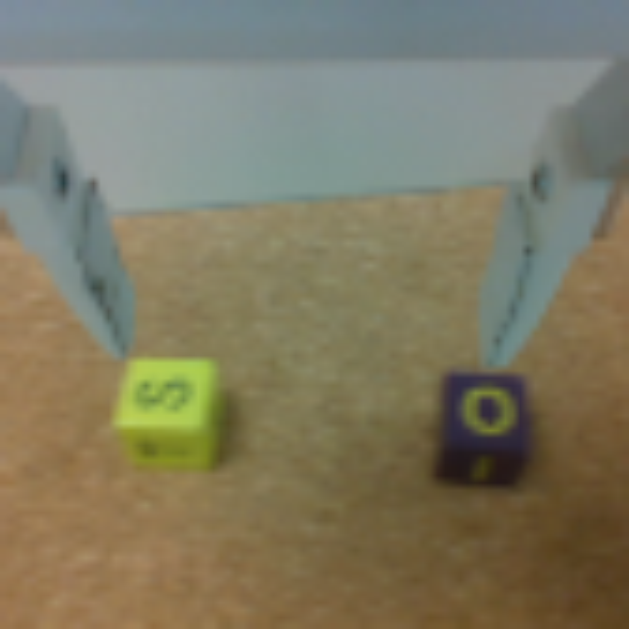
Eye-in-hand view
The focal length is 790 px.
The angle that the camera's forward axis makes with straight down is 37 degrees.
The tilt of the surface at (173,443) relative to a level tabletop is 88 degrees.
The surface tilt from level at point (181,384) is 4 degrees.
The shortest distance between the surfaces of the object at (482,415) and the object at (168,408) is 0.09 m.
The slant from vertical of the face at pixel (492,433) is 89 degrees.
